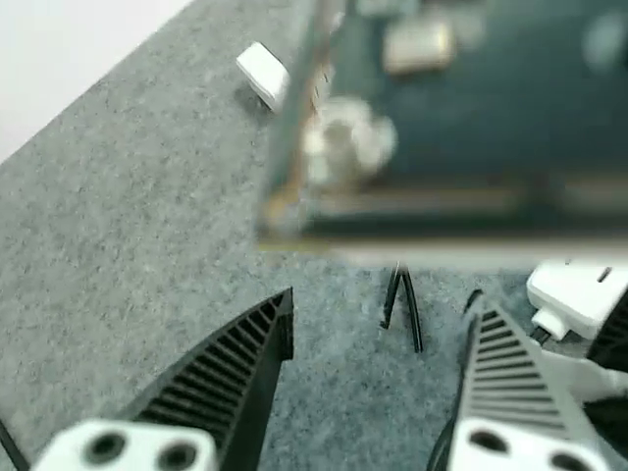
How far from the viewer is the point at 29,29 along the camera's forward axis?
1.183 ft

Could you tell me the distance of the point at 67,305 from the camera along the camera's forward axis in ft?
0.947

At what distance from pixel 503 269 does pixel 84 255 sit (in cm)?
26.3

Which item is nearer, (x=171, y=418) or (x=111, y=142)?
(x=171, y=418)

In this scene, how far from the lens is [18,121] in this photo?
1.306 feet

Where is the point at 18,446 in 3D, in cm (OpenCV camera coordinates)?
(-17.0, 12.1, 25.3)

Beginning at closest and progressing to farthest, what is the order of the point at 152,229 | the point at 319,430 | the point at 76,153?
the point at 319,430 → the point at 152,229 → the point at 76,153

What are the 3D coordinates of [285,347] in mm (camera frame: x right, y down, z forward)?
(-8, 31, 123)

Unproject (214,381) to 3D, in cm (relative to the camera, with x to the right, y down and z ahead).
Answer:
(-2.1, 3.0, 9.2)

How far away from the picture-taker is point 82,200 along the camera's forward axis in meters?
0.333

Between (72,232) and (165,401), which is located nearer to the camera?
(165,401)

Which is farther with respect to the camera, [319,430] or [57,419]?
[57,419]

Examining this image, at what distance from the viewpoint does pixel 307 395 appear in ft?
0.647

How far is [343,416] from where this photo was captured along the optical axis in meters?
0.187

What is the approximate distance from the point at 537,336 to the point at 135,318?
0.686 ft

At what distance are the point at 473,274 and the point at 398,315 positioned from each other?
0.037 m

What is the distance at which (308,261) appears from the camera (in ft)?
0.747

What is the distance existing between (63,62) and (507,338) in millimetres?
426

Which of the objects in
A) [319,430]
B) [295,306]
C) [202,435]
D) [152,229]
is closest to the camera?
[202,435]

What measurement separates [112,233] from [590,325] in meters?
0.278

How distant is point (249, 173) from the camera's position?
0.274 metres

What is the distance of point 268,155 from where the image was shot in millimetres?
274

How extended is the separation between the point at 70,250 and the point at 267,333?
0.832ft
